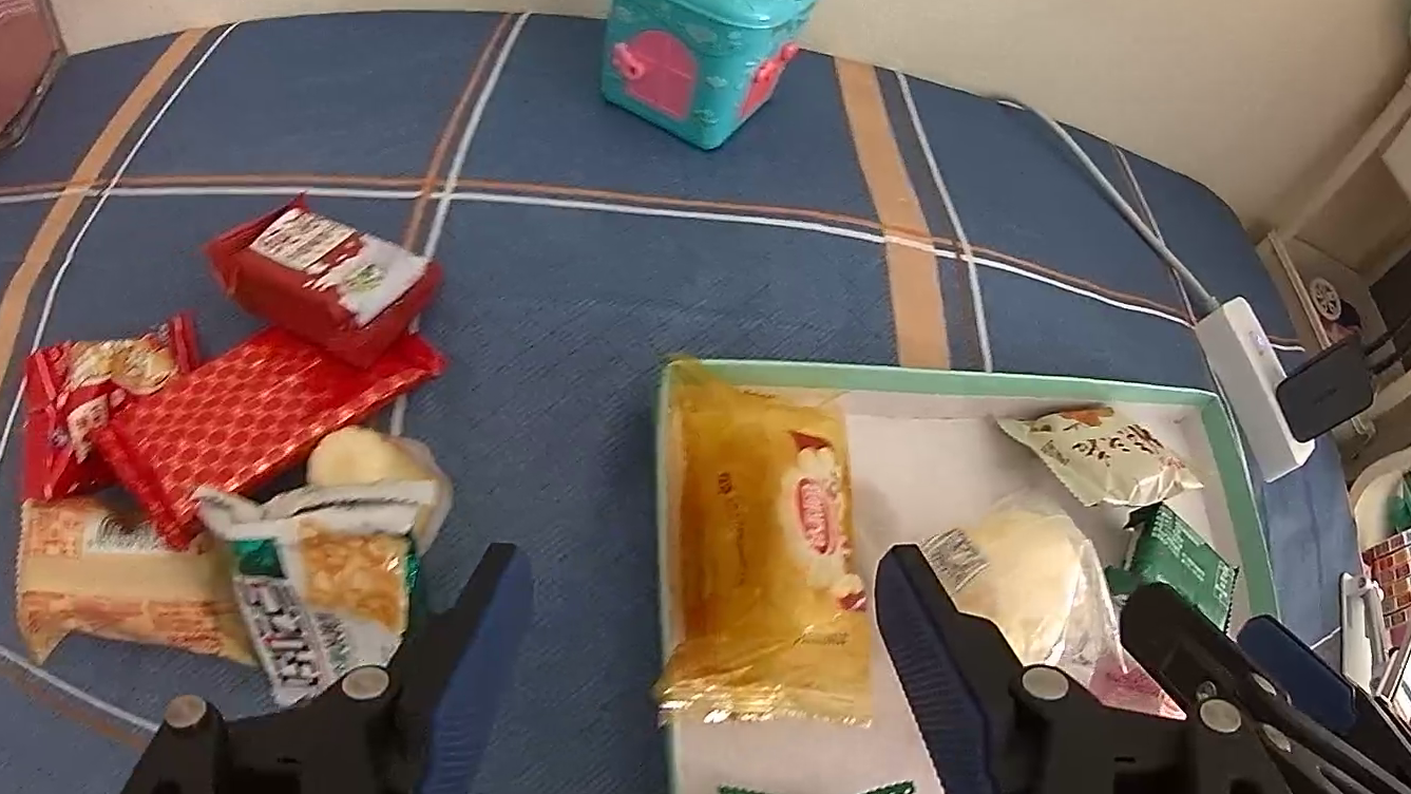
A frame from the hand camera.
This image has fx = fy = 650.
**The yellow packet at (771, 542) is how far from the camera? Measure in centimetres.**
16.1 centimetres

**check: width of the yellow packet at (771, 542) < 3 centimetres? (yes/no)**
no

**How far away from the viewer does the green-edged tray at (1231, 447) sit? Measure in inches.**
9.9 inches

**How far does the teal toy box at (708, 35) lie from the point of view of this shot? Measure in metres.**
0.238 metres

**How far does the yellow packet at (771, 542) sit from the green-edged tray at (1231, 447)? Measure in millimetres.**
273 millimetres

